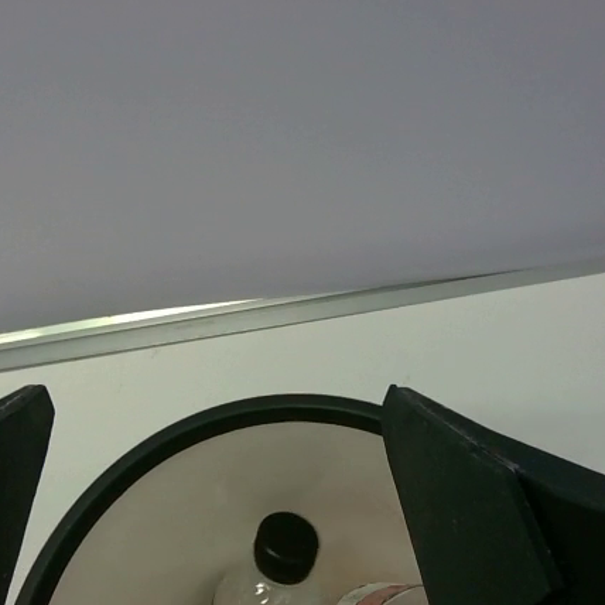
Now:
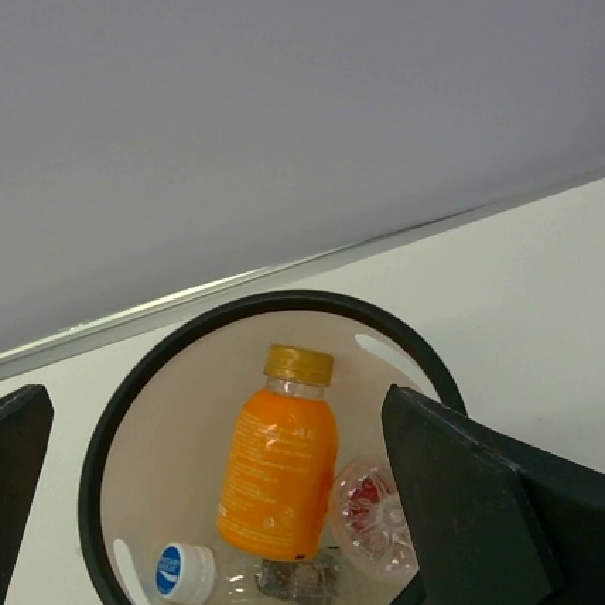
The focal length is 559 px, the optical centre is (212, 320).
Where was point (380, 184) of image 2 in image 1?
[402, 231]
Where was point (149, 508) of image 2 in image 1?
out of view
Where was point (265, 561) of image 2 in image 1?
out of view
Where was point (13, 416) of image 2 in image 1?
on the gripper
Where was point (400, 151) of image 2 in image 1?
[433, 199]
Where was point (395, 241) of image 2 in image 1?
[405, 295]
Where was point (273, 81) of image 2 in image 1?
[308, 93]
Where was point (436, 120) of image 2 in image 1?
[480, 171]
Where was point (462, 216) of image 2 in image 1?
[483, 281]
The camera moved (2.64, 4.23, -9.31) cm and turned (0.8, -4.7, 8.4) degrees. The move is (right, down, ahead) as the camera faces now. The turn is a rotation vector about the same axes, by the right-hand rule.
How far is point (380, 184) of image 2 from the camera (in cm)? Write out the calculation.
In image 1: (402, 231)
Lens distortion: small
Without the rotation = (402, 231) rotated by (-0.8, 4.7, -8.4) degrees = (439, 205)
Parallax in x = 439 − 380 = 59 px
Pixels from centre = 439 − 212 = 227 px
Depth = (focal length × move right − pixels from centre × move ahead) ÷ parallax = (559 × 2.64 − 227 × (-9.31)) ÷ 59 = (1475.76 − (-2113.37)) ÷ 59 = 3589.13 ÷ 59 = 60.8 cm
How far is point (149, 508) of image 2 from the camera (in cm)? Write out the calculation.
In image 1: out of view, so can't triangulate
Depth ≈ 31.5 cm
